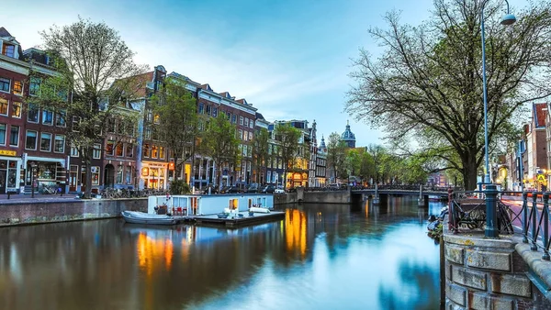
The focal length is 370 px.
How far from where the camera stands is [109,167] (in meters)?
50.9

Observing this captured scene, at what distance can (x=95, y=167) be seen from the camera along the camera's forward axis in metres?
48.0

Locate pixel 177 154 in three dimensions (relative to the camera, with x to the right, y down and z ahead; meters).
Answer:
(-11.81, -0.06, 44.53)

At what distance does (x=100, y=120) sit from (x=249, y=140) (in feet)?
133

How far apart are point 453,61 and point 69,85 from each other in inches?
1333

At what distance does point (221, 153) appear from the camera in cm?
5281

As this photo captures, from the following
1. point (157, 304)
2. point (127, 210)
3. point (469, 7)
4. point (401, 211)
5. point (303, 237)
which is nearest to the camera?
point (157, 304)

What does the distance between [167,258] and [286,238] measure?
11.9m

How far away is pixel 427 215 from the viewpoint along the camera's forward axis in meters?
54.5

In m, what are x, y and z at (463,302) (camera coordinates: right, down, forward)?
(4.70, 3.69, 9.23)

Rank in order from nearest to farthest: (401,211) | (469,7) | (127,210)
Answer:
(469,7)
(127,210)
(401,211)

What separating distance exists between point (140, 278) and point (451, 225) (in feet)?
46.5

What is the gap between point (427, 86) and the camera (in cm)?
1880

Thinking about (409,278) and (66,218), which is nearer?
(409,278)

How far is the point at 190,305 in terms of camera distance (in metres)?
14.5

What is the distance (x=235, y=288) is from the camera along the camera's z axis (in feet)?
55.9

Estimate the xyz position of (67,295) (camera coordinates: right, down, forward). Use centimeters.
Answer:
(-849, 575, 1505)

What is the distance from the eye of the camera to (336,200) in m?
79.1

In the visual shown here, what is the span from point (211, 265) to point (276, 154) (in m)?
58.5

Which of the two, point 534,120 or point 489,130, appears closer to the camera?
point 489,130

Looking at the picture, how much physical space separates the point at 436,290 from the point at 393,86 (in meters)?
10.4

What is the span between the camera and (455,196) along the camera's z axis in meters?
14.2

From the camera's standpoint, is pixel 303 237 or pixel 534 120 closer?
pixel 303 237
